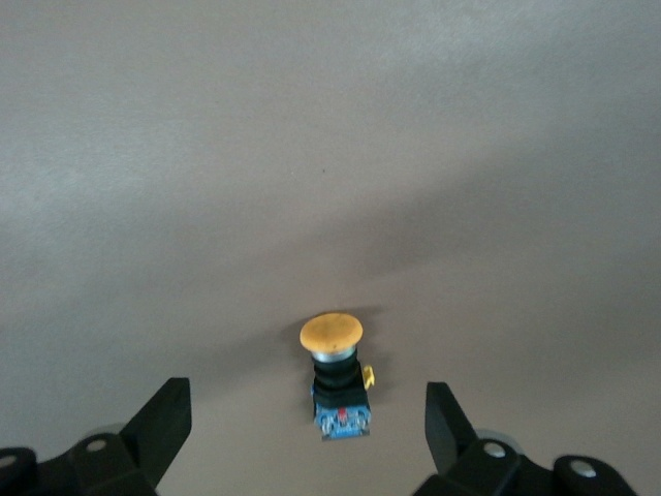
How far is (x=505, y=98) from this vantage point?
226 mm

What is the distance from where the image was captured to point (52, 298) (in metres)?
0.251

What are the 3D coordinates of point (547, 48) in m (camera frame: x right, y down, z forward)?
(0.118, -0.113, 0.219)

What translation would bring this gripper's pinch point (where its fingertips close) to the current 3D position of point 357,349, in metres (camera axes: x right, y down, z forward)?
(0.027, 0.004, 0.108)

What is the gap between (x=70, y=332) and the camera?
25.8 centimetres

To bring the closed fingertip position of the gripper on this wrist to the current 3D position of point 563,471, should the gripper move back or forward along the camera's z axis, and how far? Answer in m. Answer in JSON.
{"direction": "back", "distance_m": 0.070}

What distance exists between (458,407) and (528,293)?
16.2 centimetres

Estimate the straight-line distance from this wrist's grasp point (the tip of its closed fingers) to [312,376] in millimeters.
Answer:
115

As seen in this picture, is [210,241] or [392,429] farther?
[392,429]

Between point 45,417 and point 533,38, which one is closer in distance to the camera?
point 533,38

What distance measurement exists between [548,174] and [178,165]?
220 millimetres

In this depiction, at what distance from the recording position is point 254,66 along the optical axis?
215 millimetres

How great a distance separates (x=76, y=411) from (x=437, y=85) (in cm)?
31.8

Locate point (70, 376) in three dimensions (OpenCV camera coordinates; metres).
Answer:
(-0.178, 0.084, 0.268)

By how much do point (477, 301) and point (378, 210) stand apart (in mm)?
92

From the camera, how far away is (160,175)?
23.1 centimetres

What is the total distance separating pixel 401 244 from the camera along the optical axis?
0.819ft

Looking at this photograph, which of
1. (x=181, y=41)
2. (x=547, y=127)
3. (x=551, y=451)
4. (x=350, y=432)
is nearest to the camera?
(x=181, y=41)

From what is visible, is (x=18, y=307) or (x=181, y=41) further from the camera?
(x=18, y=307)

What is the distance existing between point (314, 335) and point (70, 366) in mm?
168

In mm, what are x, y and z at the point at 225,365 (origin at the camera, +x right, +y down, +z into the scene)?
(-73, 77, 271)

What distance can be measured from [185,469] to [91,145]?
23.6 centimetres

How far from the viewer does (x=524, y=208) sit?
0.246 m

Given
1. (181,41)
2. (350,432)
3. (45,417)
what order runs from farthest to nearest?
(45,417) > (350,432) > (181,41)

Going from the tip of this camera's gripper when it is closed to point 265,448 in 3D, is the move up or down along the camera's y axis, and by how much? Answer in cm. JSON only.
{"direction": "down", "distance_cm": 8.3}

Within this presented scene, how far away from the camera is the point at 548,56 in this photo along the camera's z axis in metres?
0.221

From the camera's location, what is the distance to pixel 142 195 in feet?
0.766
